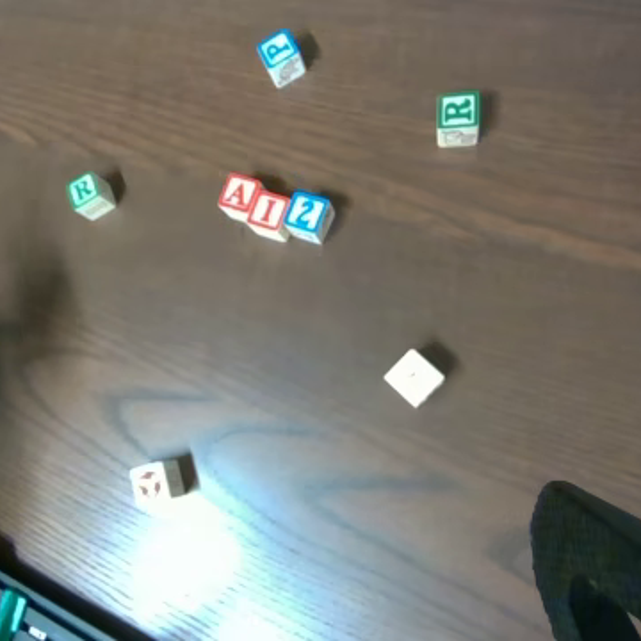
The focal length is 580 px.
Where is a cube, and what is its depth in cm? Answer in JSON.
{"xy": [280, 56], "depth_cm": 49.3}
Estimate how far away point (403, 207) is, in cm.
46.3
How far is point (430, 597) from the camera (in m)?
0.407
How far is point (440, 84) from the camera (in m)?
0.471
